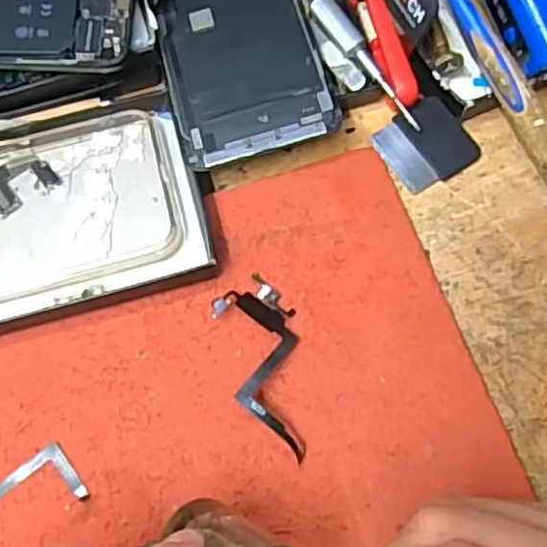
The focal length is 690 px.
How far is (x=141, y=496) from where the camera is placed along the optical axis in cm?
27.9

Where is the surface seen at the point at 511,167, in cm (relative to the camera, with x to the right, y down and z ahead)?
(11.2, -5.0, 32.8)

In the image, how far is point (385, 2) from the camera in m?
0.334

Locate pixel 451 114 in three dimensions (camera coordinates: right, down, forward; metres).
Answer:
(0.086, -0.077, 0.332)

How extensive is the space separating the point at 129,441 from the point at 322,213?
0.426ft

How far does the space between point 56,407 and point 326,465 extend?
11.4cm

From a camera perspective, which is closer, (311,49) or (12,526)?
(12,526)

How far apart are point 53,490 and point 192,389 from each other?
0.067 meters

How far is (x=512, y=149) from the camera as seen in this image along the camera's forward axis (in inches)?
12.99

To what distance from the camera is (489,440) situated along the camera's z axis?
28.2cm

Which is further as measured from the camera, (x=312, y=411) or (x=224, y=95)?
(x=224, y=95)

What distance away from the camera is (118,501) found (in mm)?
278

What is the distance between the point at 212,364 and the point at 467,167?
151 millimetres

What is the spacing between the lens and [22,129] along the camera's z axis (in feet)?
1.082

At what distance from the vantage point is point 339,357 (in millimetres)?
295

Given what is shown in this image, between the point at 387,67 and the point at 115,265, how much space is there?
15.7 cm

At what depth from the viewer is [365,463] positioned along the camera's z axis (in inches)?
11.08

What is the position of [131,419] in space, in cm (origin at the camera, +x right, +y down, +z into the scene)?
(-5.9, 6.0, 28.9)

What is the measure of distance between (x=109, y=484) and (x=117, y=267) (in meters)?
0.091

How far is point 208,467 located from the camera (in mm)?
282
